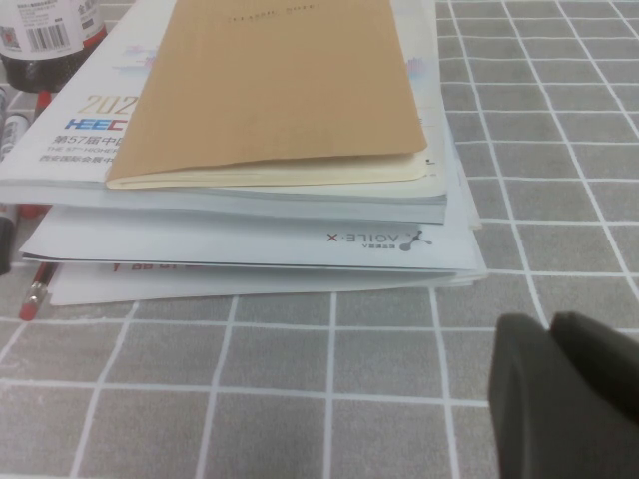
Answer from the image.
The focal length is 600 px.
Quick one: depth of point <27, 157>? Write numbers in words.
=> Twenty-eight centimetres.
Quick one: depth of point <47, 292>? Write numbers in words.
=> Thirty centimetres.
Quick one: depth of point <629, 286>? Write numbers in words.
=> Twenty-nine centimetres.
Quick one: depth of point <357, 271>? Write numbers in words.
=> Thirty centimetres.
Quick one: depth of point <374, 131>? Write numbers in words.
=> Twenty-eight centimetres.
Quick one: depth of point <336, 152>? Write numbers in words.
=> Twenty-seven centimetres.
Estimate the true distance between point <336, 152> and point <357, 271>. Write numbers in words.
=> Seven centimetres.
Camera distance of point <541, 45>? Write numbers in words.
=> Forty-nine centimetres.
